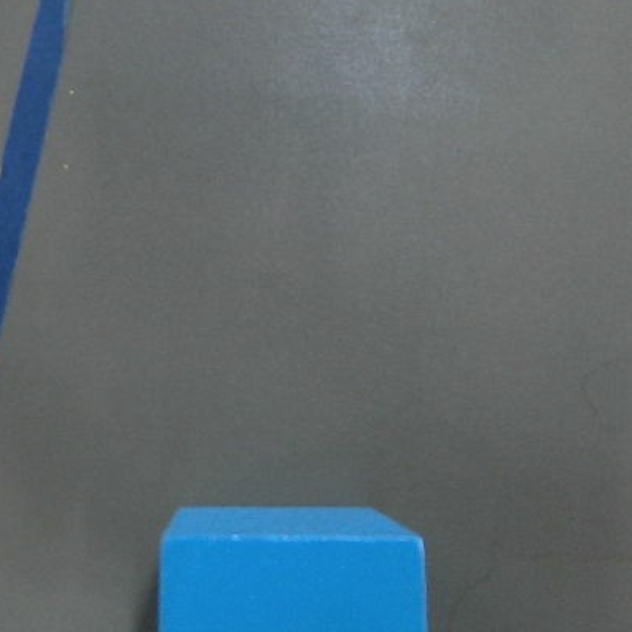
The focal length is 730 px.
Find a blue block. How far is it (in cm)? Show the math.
Pixel: (290, 600)
Opposite edges: (161, 601), (424, 601)
Size in the image = 424 - 161 = 263 px
Actual size: about 4.9 cm
Distance = focal length * actual size / size in the image = 730 * 4.9 / 263 = 13.6 cm
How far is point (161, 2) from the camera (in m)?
0.20
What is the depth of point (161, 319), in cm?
19.1
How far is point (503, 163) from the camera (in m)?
0.20
